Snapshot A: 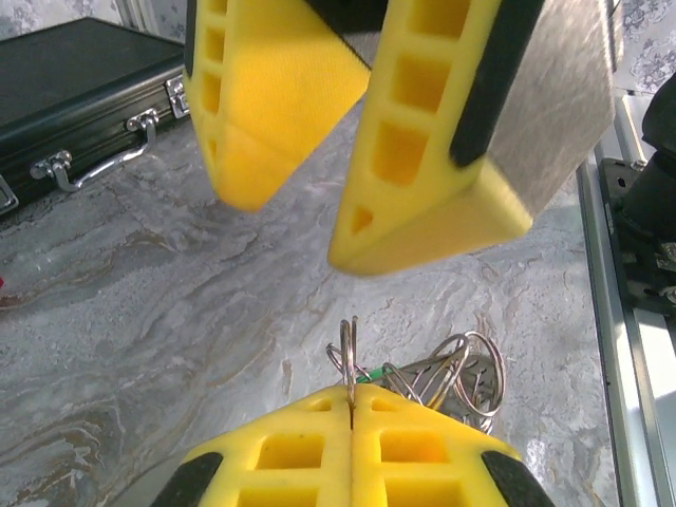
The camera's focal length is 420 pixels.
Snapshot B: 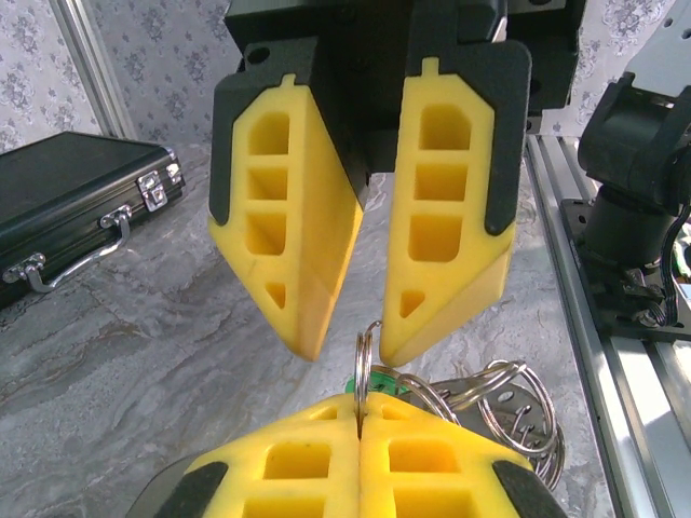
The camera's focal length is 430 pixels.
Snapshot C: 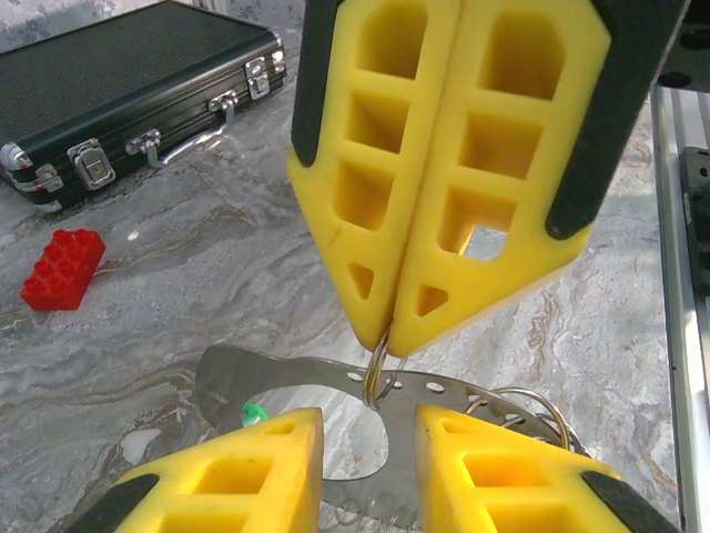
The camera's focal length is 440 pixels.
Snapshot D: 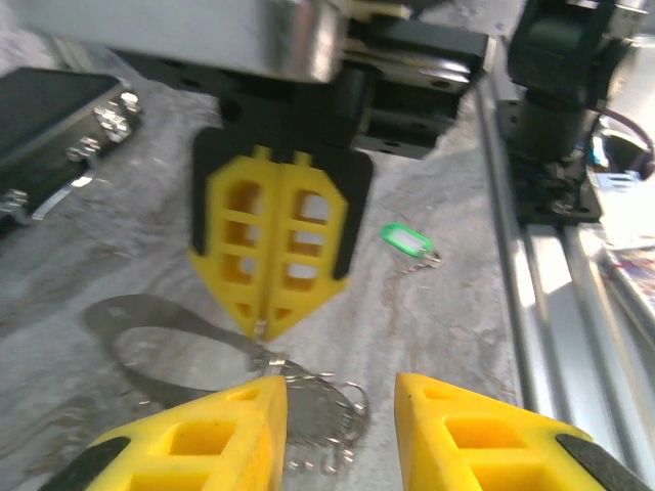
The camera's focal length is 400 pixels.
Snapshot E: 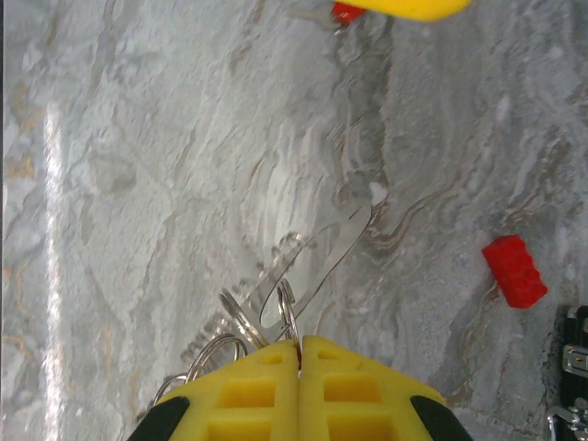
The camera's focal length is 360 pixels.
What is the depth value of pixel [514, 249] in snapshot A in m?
approx. 0.349m
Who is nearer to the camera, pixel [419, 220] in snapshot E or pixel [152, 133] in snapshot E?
pixel [152, 133] in snapshot E
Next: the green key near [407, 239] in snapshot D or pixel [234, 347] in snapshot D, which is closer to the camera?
pixel [234, 347] in snapshot D
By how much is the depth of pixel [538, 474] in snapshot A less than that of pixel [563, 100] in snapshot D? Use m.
0.103m
